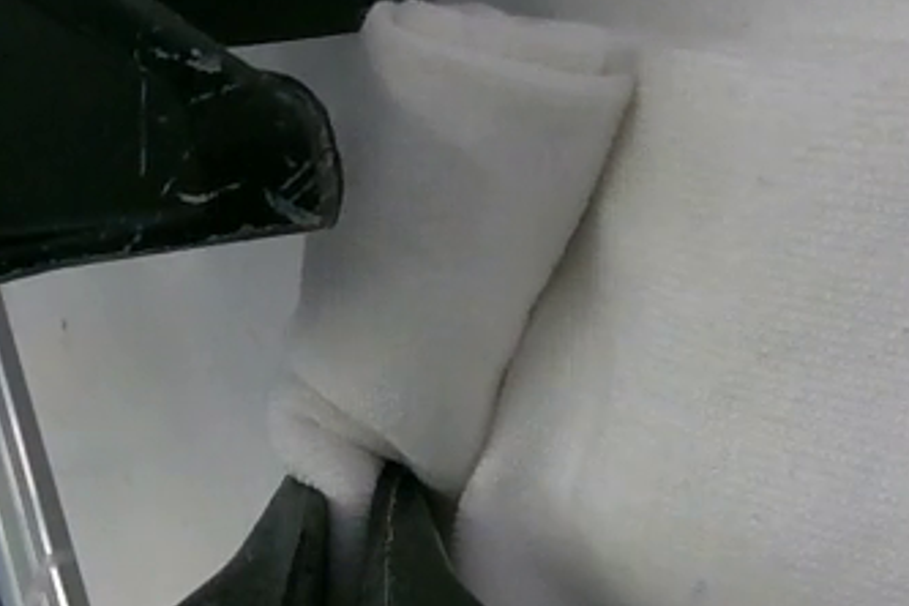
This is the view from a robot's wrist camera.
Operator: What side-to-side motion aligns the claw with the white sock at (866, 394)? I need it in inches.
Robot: 2.0 inches right
